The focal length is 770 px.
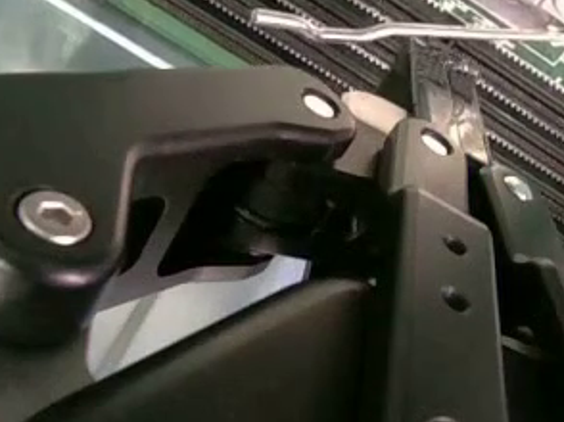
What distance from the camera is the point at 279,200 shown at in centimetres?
11.7

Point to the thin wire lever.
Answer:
[430,31]

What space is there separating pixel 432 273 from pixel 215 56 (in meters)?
0.119

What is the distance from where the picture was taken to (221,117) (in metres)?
0.104

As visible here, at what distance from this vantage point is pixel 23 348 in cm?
7.7

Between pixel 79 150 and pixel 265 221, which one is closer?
pixel 79 150

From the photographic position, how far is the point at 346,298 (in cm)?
9.2

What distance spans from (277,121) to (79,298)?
0.147 feet

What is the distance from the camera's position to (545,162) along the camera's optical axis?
0.599 feet

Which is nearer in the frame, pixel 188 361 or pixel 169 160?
pixel 188 361

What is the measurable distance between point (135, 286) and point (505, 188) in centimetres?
6.4

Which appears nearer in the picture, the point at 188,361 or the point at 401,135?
the point at 188,361

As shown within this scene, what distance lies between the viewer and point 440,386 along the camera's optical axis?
0.244 ft

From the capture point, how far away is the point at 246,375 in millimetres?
75

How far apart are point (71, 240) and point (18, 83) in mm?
25

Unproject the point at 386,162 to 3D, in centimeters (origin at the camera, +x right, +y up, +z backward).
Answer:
(1.7, 0.8, -11.9)

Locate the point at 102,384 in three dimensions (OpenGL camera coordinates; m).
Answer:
(-0.016, -0.016, -0.070)

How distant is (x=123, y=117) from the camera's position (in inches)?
3.70
